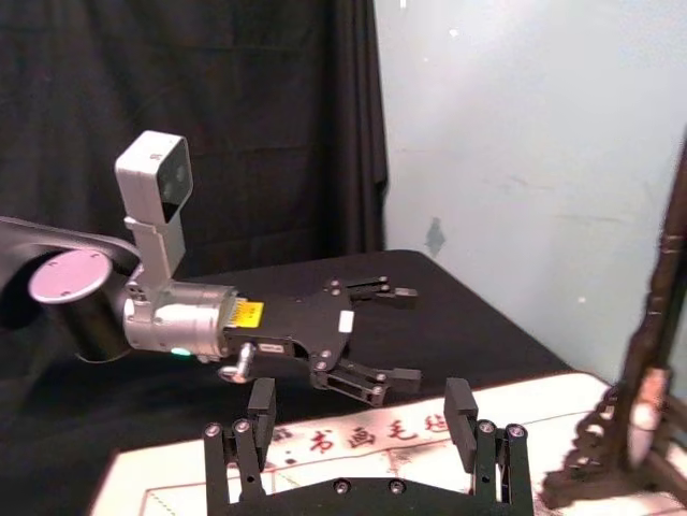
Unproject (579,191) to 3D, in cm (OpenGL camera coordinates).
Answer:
(24.9, 6.9, -43.8)

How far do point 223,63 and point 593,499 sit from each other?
0.849m

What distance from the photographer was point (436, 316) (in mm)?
586

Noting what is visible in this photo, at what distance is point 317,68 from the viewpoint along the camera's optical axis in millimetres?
894

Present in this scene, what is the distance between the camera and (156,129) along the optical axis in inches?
31.02

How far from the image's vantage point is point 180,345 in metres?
0.324

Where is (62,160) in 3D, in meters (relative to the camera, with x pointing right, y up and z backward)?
(-0.481, 0.168, -0.724)

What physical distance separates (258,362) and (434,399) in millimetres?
204

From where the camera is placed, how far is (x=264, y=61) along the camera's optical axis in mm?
841

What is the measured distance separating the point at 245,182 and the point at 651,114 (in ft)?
2.355

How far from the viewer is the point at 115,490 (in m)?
0.347

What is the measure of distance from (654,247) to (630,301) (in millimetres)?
57

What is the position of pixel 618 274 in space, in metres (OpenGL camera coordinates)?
(0.266, -0.016, -0.401)

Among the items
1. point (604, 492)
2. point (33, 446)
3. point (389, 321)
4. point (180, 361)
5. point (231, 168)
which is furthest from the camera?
point (231, 168)

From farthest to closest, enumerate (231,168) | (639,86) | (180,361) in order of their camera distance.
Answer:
(231,168), (180,361), (639,86)

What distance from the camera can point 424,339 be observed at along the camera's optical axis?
0.534 metres

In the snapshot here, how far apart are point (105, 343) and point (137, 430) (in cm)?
12.6

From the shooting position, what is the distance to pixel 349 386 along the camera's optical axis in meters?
0.293

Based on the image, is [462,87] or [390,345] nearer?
[390,345]

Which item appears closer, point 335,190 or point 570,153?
point 570,153

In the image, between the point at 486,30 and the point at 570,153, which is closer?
the point at 570,153

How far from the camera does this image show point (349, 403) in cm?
43.0

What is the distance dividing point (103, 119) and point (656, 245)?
0.807m
